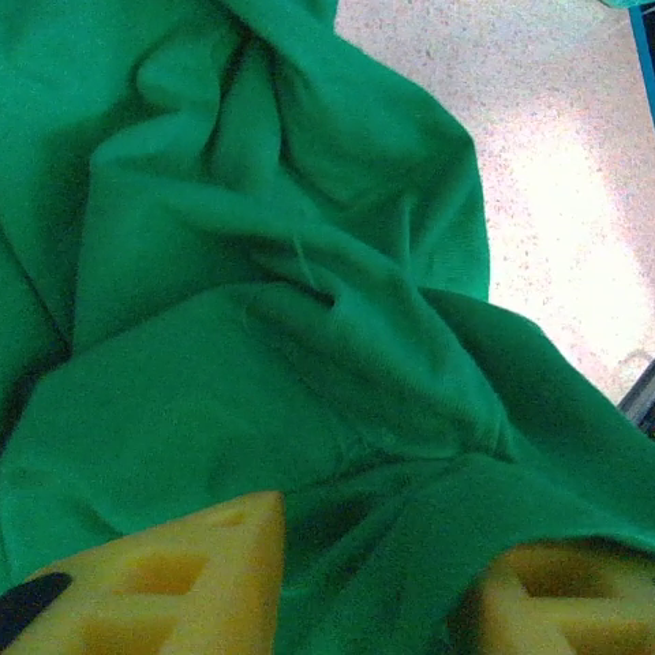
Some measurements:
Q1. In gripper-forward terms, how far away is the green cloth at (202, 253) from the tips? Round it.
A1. 9 cm

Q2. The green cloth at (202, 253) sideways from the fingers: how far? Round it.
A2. left by 5 cm

